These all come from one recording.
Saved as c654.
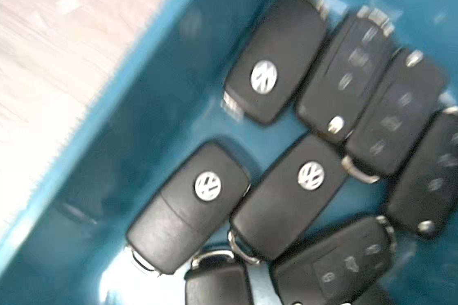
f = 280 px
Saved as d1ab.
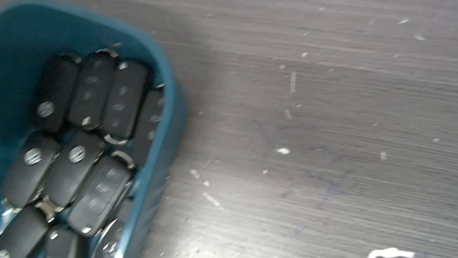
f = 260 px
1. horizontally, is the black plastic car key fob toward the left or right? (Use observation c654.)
right
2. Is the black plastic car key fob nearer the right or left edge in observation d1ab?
left
